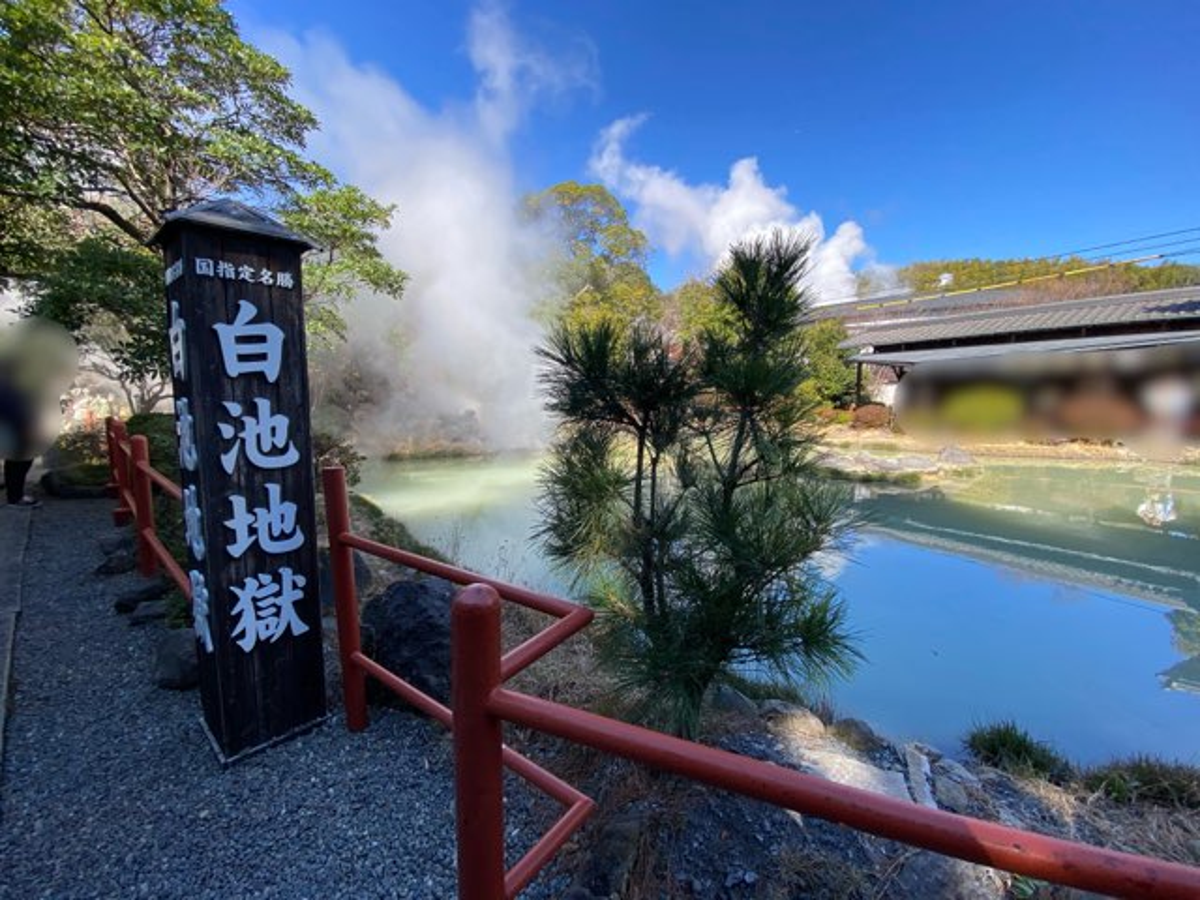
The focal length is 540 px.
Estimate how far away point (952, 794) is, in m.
2.113
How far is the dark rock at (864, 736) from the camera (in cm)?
254.1
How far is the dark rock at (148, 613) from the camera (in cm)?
289.1
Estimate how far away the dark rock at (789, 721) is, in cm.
254.7
